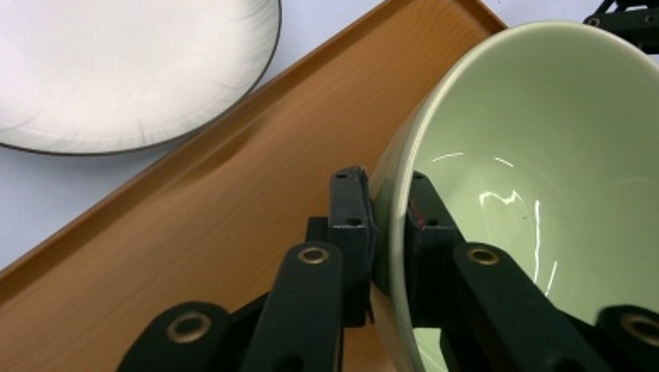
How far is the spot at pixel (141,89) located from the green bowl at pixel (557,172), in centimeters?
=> ~20.4 cm
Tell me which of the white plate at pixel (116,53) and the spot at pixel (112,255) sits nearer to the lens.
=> the spot at pixel (112,255)
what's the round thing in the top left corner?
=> White plate with a dark rim
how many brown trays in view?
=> One brown tray
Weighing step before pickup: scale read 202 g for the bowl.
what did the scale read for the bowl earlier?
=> The scale read 202 g for the bowl.
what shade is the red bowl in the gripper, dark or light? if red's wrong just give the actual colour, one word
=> Green
